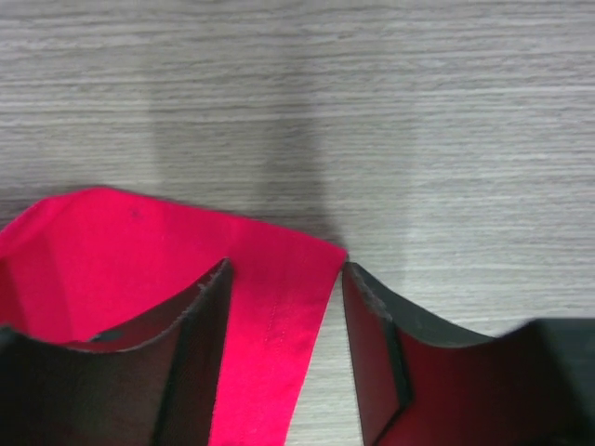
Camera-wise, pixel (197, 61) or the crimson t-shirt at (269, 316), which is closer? pixel (197, 61)
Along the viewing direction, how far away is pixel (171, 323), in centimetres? 8.3 centimetres
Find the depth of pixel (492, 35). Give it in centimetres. 12.9 centimetres
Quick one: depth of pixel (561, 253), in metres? 0.154 metres
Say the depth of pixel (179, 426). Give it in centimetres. 7.6 centimetres
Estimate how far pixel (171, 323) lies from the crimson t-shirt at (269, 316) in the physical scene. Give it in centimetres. 8.1 centimetres
